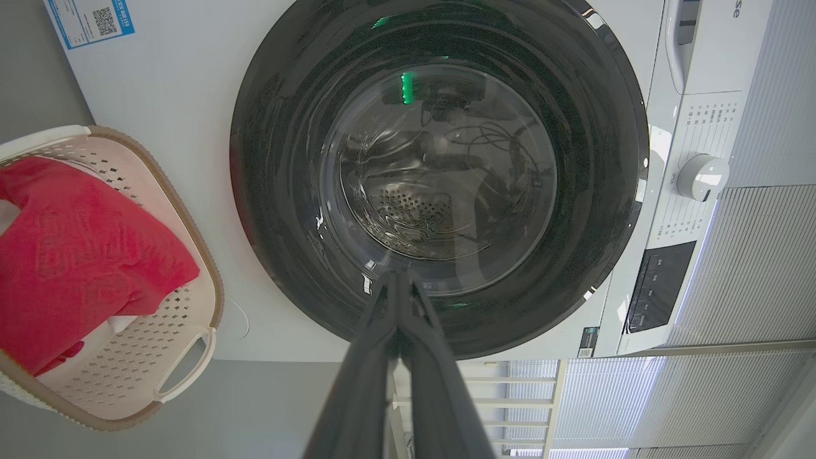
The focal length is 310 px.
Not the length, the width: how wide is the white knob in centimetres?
4.8 cm
